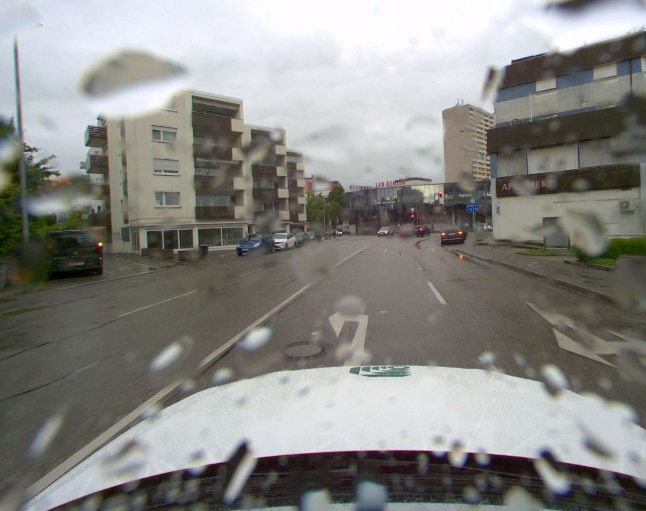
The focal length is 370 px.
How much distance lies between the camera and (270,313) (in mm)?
6898

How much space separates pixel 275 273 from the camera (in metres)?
13.9

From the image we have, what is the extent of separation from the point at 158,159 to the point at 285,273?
978 inches

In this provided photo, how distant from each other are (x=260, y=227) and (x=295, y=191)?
704 inches

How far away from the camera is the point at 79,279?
16690mm

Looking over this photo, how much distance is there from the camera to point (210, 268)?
1897 cm

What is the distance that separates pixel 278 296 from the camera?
29.0ft

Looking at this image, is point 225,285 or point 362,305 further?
point 225,285

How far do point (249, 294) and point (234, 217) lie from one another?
28048 mm

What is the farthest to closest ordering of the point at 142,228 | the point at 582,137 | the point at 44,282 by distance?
1. the point at 142,228
2. the point at 582,137
3. the point at 44,282

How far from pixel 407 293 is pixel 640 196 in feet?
79.0

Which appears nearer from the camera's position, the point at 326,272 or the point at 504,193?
the point at 326,272

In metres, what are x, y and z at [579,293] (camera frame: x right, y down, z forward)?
(5.69, 0.85, 7.58)

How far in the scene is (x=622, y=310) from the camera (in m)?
5.89

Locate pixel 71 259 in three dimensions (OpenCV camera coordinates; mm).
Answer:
(-10093, 72, 16793)

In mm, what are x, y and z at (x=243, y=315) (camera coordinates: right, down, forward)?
(-1364, 1030, 6970)

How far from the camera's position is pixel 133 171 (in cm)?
3303

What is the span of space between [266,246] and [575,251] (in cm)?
2087

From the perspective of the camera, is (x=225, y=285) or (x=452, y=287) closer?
(x=452, y=287)

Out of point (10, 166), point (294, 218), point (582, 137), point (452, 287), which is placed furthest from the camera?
point (294, 218)

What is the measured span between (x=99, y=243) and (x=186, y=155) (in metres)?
18.7

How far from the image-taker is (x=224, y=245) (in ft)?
133

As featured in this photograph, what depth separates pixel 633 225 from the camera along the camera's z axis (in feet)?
73.2
